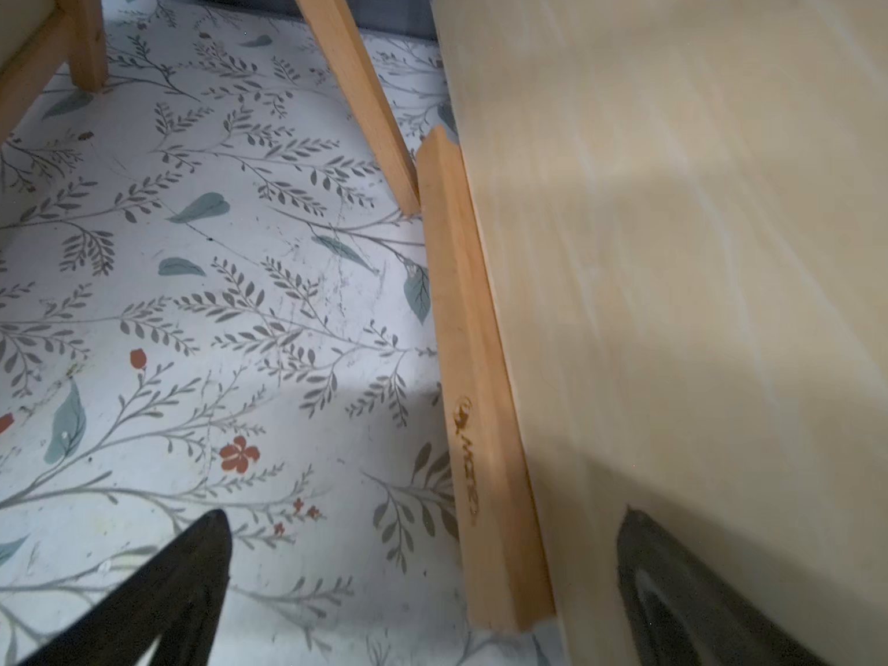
jaw tips to the ledge strip at (468,362) forward along the tool axis (inches): 2
the ledge strip at (468,362) left-right relation to gripper: right
lateral correction for the board at (732,273): right
Hand cam up/down from the gripper axis for the ledge strip at (468,362): up
